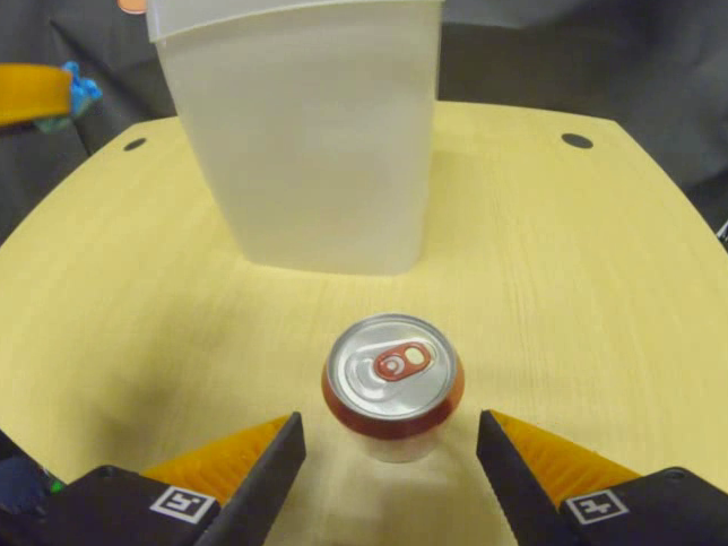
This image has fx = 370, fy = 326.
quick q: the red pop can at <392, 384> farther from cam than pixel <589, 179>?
no

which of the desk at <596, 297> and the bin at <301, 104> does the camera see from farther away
The desk is farther.

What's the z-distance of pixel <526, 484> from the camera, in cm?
The depth is 8.4 centimeters.

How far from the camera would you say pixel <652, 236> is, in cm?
Around 31.4 centimeters.

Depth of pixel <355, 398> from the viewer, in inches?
Around 5.3 inches.

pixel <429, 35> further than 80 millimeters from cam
yes

